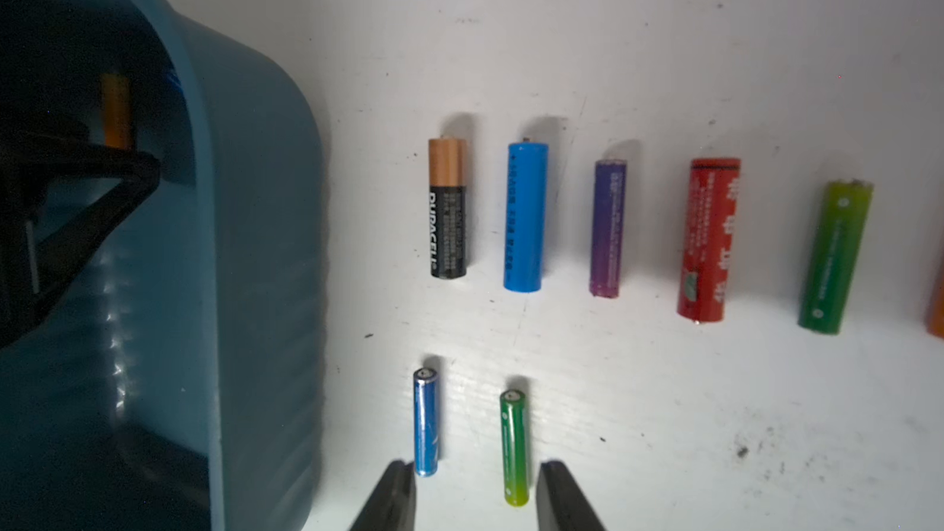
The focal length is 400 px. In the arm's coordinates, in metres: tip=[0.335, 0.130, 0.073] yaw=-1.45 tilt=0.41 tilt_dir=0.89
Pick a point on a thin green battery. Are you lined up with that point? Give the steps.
Thin green battery: at (515, 445)
Going straight down, the gripper lands at: (516, 364)
Gap right in the picture: about 0.001 m
Gap up in the picture: about -0.028 m
Picture right, in the arm's axes = (cos(yaw), sin(yaw)) = (cos(-1.45), sin(-1.45)) = (0.121, -0.993)
Picture up, in the arm's axes = (-sin(yaw), cos(yaw)) = (0.993, 0.121)
Move = gap right * picture right + gap up * picture up = 0.001 * (0.121, -0.993) + (-0.028) * (0.993, 0.121) = (-0.028, -0.004) m
New position = tip + move = (0.335, 0.130) + (-0.028, -0.004) = (0.307, 0.126) m
Length of the move = sqrt((-0.028)^2 + (-0.004)^2) = 0.028 m
Lined up (within 0.02 m)? 0.028 >= 0.02, so no
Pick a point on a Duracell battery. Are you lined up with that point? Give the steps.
Duracell battery: at (446, 208)
Going straight down, the gripper lands at: (516, 364)
Gap right in the picture: about -0.025 m
Gap up in the picture: about 0.057 m
Picture right, in the arm's axes = (cos(yaw), sin(yaw)) = (cos(-1.45), sin(-1.45)) = (0.121, -0.993)
Picture up, in the arm's axes = (-sin(yaw), cos(yaw)) = (0.993, 0.121)
Move = gap right * picture right + gap up * picture up = -0.025 * (0.121, -0.993) + 0.057 * (0.993, 0.121) = (0.054, 0.032) m
New position = tip + move = (0.335, 0.130) + (0.054, 0.032) = (0.389, 0.162) m
Length of the move = sqrt(0.054^2 + 0.032^2) = 0.063 m
Lined up (within 0.02 m)? 0.063 >= 0.02, so no
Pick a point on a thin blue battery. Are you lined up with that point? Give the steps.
Thin blue battery: at (425, 422)
Going straight down, the gripper lands at: (516, 364)
Gap right in the picture: about -0.037 m
Gap up in the picture: about -0.027 m
Picture right, in the arm's axes = (cos(yaw), sin(yaw)) = (cos(-1.45), sin(-1.45)) = (0.121, -0.993)
Picture up, in the arm's axes = (-sin(yaw), cos(yaw)) = (0.993, 0.121)
Move = gap right * picture right + gap up * picture up = -0.037 * (0.121, -0.993) + (-0.027) * (0.993, 0.121) = (-0.031, 0.033) m
New position = tip + move = (0.335, 0.130) + (-0.031, 0.033) = (0.304, 0.163) m
Length of the move = sqrt((-0.031)^2 + 0.033^2) = 0.045 m
Lined up (within 0.02 m)? 0.045 >= 0.02, so no
